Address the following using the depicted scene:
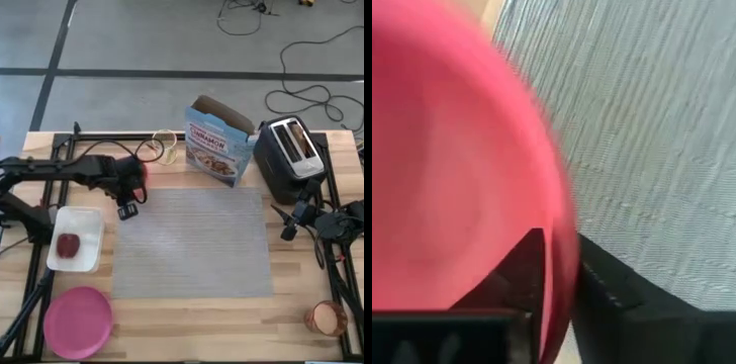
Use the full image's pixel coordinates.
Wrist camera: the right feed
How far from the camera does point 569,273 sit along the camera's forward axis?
8.4cm

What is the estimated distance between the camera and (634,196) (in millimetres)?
167

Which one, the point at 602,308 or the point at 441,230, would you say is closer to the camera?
the point at 602,308

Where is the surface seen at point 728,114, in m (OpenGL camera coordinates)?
(0.083, 0.032, -0.165)

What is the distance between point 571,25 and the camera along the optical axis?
0.523 feet

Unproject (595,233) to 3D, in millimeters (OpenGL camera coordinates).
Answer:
(20, -25, -164)

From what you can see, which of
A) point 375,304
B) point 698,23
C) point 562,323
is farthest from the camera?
point 698,23

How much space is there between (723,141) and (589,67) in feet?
0.243

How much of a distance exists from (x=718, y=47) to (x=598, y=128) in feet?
0.220

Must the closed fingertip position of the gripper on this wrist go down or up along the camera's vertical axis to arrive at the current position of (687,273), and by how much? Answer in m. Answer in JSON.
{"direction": "down", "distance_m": 0.025}

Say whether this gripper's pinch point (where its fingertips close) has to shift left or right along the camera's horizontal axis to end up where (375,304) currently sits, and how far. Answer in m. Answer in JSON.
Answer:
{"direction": "left", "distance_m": 0.076}

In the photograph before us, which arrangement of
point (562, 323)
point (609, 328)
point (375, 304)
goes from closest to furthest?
point (609, 328)
point (562, 323)
point (375, 304)

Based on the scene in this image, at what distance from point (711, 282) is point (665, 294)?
0.118m

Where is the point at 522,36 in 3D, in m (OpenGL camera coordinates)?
(-0.016, 0.070, -0.158)

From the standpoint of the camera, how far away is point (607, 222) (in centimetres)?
16.5

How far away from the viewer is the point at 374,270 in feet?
0.449

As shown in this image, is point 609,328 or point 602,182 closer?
point 609,328

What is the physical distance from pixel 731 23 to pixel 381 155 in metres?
0.171

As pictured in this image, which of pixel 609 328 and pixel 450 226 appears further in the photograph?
pixel 450 226

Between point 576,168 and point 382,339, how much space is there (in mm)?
134

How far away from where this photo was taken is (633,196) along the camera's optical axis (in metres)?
0.167

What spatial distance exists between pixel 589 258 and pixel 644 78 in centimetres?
11.1

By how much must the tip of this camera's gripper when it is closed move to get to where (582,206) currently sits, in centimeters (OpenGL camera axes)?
(1.4, 0.8, -5.3)

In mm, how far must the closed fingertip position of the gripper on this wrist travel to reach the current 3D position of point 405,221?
72

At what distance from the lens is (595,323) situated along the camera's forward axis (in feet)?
0.227

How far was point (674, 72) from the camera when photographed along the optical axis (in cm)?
16.3

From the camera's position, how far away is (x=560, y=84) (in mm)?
162
